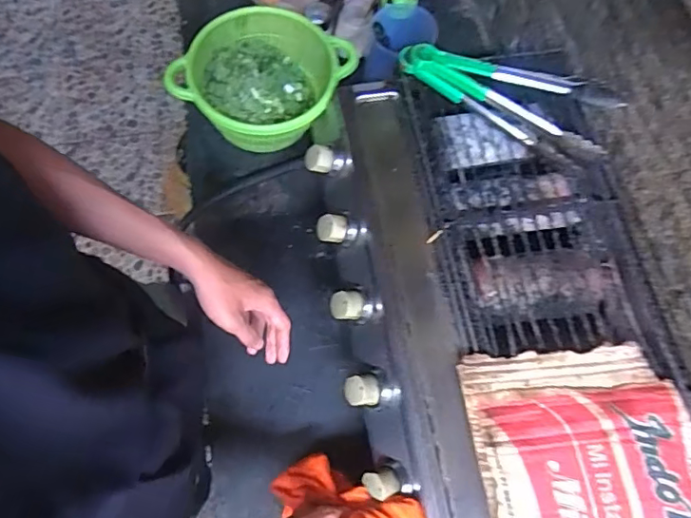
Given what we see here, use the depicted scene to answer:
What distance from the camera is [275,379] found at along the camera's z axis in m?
0.810

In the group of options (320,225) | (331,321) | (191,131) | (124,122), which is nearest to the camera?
(320,225)

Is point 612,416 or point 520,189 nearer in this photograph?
point 612,416

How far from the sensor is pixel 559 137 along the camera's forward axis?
761mm

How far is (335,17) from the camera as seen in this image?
978 millimetres

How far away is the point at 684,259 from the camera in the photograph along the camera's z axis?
0.839m

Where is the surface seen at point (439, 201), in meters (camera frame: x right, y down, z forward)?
(0.126, -0.079, 0.757)

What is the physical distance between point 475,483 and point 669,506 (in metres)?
0.192

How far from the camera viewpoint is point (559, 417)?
0.641 m

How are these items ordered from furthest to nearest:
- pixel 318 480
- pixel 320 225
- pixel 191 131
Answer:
pixel 191 131 > pixel 320 225 > pixel 318 480

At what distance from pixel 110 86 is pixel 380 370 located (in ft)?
5.000

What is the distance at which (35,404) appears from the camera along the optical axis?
0.268 meters

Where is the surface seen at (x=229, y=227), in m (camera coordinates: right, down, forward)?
(-0.205, -0.055, 0.912)

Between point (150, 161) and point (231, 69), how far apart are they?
0.847 meters

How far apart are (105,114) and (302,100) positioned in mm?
1046

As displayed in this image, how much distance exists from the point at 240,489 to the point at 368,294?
0.339 metres

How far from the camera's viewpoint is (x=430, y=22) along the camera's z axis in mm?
961

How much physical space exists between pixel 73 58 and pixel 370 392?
1.693 metres

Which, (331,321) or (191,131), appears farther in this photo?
(191,131)

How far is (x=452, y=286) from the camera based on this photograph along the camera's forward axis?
2.355 feet

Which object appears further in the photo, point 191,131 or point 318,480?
point 191,131

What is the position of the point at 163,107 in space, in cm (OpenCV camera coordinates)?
(-61.7, -50.8, 172.8)

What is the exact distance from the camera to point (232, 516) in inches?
29.61
